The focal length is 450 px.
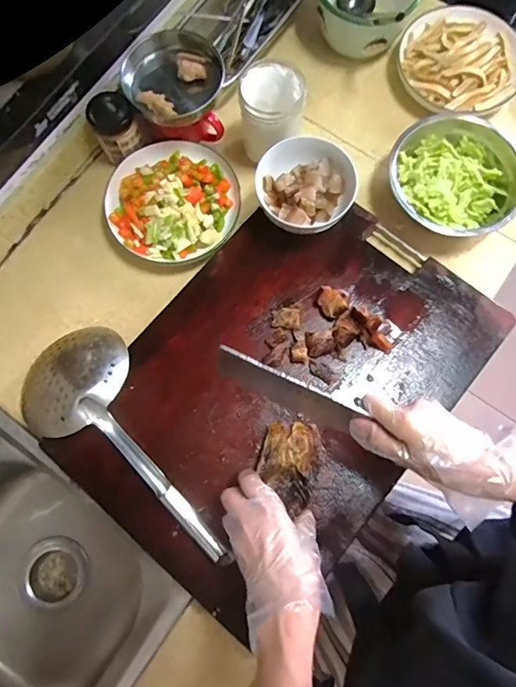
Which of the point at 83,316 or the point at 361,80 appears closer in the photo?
the point at 83,316

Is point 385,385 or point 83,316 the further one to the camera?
point 83,316

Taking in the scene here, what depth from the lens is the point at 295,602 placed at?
1.185 feet

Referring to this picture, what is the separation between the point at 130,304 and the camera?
0.605m

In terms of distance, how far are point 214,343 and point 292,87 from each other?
335 millimetres

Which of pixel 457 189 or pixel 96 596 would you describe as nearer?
pixel 457 189

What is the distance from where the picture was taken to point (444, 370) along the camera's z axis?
541 millimetres

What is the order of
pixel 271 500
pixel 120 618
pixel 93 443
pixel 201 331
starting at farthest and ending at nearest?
pixel 120 618 → pixel 201 331 → pixel 93 443 → pixel 271 500

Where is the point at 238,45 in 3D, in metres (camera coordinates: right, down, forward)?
(-0.027, -0.421, 0.633)

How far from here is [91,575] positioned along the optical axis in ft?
2.216

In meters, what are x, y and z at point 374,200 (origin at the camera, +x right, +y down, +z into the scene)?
(0.164, -0.202, 0.632)

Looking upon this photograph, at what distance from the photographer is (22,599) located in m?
0.667

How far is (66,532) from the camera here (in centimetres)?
70.0

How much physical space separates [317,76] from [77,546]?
2.622 ft

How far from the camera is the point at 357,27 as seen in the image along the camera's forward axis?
1.993 feet

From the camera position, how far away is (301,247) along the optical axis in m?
0.586

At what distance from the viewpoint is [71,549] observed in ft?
2.258

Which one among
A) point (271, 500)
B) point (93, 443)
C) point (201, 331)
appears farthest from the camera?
point (201, 331)

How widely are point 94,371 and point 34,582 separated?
16.41 inches

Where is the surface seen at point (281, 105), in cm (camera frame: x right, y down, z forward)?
(3.0, -31.0, 58.1)

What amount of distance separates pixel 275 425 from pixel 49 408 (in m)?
0.259

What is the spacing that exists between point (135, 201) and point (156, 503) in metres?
0.382

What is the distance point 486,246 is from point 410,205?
0.128m
